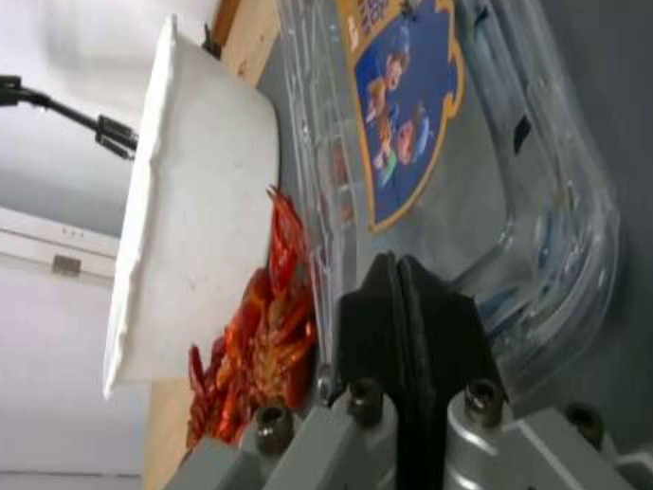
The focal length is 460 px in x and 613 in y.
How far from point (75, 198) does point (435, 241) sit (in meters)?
0.925

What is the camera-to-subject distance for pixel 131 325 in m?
0.307

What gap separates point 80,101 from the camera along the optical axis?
2.694 feet

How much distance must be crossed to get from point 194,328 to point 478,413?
27.0 centimetres

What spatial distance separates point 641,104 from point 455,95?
0.070 metres

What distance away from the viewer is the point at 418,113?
190 mm

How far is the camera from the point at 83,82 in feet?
2.631

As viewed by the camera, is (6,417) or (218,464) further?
(6,417)

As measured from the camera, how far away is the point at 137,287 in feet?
0.985

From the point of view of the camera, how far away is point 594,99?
123mm

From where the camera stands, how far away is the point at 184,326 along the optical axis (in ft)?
1.060

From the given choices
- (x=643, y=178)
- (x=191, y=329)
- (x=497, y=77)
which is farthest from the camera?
(x=191, y=329)

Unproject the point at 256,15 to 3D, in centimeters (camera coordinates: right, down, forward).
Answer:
(-7.6, -19.0, 52.2)

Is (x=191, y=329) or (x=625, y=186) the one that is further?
(x=191, y=329)

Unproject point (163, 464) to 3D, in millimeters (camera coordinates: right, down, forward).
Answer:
(-205, 210, 588)

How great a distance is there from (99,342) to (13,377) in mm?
162

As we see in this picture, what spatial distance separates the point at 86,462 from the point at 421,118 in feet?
3.658

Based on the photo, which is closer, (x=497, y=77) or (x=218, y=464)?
(x=218, y=464)

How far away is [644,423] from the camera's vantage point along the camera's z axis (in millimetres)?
99

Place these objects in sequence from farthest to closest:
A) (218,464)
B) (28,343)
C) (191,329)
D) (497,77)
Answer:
(28,343) → (191,329) → (497,77) → (218,464)

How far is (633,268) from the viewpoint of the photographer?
0.351ft

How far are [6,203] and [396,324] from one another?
40.01 inches

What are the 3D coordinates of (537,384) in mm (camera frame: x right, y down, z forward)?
(60, 30, 125)
